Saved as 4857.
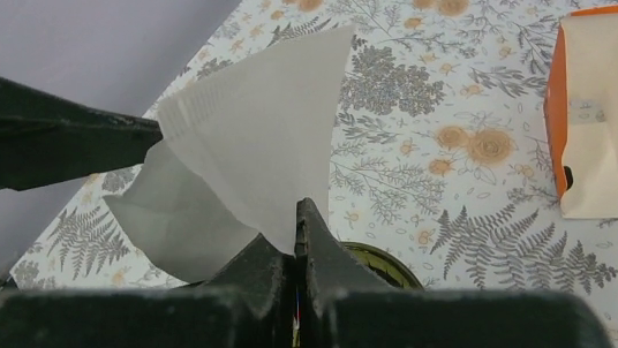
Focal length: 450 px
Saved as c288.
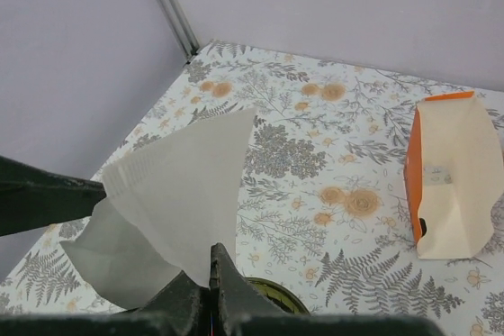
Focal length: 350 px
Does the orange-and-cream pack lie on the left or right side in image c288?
right
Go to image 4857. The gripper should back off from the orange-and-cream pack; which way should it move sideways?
left
